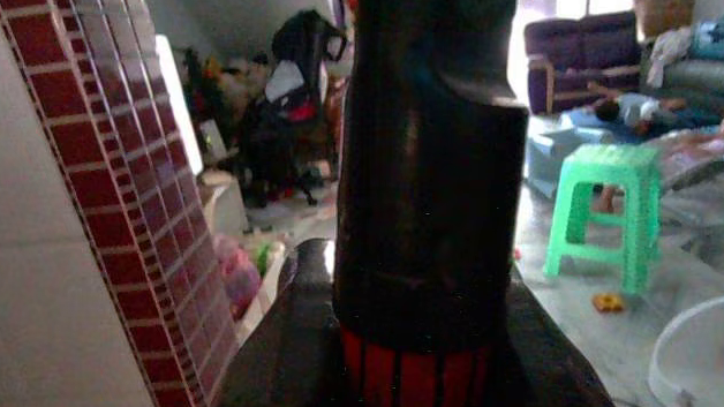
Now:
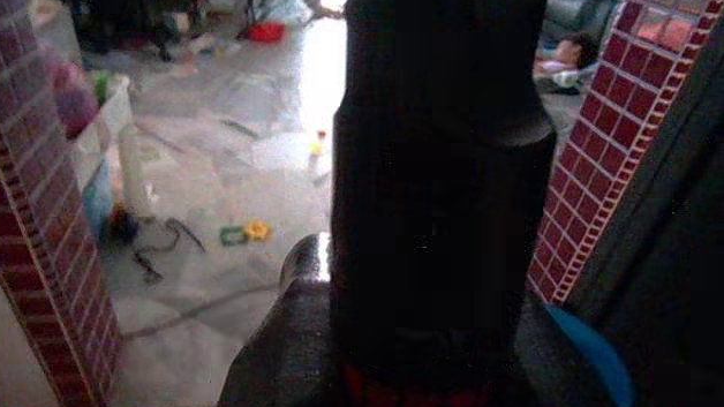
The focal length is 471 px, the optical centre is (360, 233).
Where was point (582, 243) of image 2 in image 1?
out of view
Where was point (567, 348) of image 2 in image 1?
on the gripper
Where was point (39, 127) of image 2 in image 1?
[214, 328]
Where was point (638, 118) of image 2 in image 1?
out of view
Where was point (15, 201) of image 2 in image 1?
[196, 405]
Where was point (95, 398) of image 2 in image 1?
out of view
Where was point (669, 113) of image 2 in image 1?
out of view
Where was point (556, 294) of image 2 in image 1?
out of view
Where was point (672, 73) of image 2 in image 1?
out of view
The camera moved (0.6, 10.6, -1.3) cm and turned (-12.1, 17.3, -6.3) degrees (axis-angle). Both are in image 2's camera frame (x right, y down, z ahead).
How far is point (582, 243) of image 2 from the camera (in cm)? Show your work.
Same point in image 1: out of view, so can't triangulate
Estimated depth ≈ 82.5 cm
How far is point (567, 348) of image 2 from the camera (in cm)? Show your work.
Same point in image 1: it moves with the camera, so can't triangulate
Estimated depth ≈ 6.1 cm
